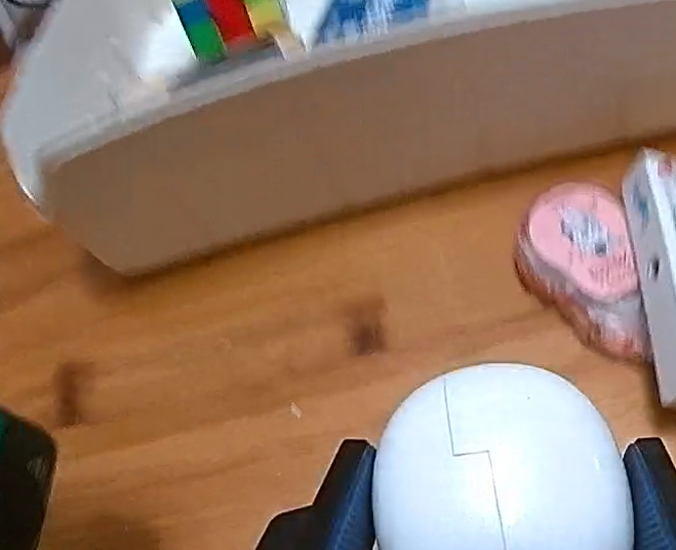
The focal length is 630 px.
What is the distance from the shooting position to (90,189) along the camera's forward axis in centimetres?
22.0

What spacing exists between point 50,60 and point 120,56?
2.75 inches

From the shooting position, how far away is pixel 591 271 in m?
0.20

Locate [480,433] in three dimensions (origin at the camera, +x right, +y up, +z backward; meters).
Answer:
(0.020, -0.023, -0.087)

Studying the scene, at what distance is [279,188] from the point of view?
23.9cm

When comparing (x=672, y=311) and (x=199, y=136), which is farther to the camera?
(x=199, y=136)

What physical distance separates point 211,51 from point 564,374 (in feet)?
0.83

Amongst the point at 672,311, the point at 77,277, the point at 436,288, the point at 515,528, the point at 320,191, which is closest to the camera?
the point at 515,528

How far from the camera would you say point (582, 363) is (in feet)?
0.64

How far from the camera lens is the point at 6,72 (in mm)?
432

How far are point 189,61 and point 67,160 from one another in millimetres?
167

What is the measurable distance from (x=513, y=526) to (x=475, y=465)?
0.034 feet

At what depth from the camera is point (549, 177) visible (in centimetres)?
23.9

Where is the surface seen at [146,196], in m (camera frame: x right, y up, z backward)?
(-0.073, 0.029, -0.229)

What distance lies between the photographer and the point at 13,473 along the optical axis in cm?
13.4

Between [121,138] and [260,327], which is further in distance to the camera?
[260,327]

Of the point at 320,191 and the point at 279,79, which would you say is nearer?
the point at 279,79

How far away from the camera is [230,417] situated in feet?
0.72

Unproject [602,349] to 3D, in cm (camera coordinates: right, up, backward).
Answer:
(8.6, -2.5, -19.4)

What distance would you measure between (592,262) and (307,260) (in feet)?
0.35

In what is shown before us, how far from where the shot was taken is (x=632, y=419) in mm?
178

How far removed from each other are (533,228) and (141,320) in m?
0.16

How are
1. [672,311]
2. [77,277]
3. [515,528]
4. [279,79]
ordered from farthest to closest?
[77,277], [279,79], [672,311], [515,528]
